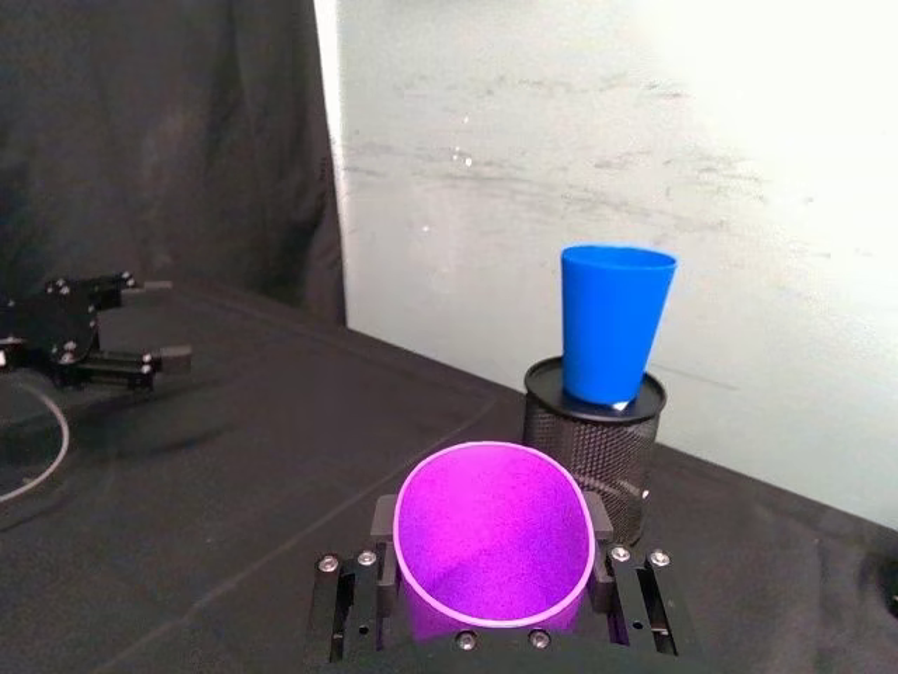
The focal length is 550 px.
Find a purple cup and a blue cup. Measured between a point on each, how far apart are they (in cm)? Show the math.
Purple cup: pixel (494, 539), depth ≈ 17.3 cm
Blue cup: pixel (615, 287), depth ≈ 28.5 cm
Gap across the image ≈ 11.5 cm
Depth gap = 28.5 − 17.3 = 11.2 cm
Distance = √(gap across the image² + depth gap²) = √(11.5² + 11.2²) = 16.1 cm
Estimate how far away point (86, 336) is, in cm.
34.4
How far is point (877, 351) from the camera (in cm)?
56.4
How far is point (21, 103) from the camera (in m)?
0.686
